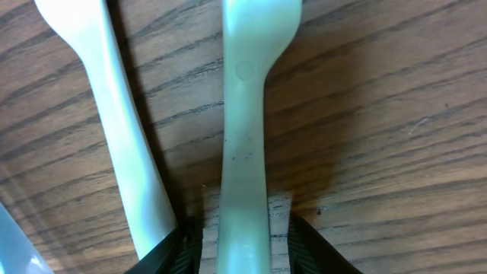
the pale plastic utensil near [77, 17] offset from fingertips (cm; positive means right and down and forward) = [-5, -7, 1]
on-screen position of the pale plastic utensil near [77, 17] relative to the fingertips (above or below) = above
